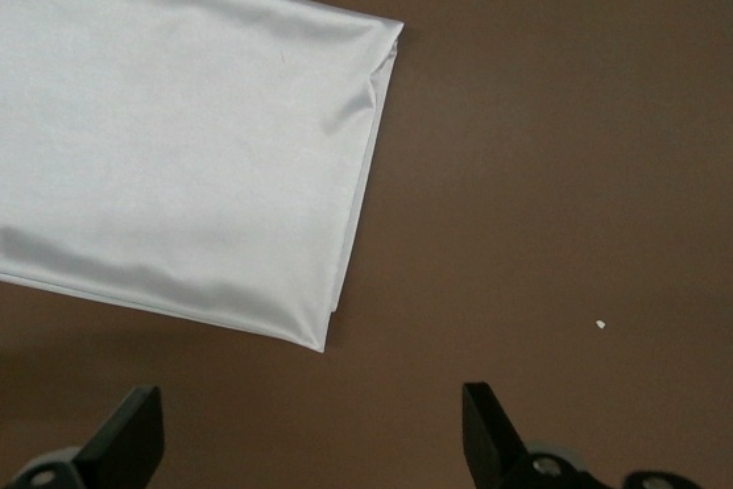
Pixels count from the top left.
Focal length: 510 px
Query: Does the end effector need a leftward or rightward shift to align with the white cloth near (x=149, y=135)?
Result: I'd say left.
Query: How far does the hand have to reach forward to get level with the white cloth? Measure in centimetres.
Result: Roughly 37.9 centimeters.
Query: The white cloth: how far above or below the gripper axis, as the wrist camera sees it? Measure in centimetres.
Result: 8.8 centimeters up in the wrist view.
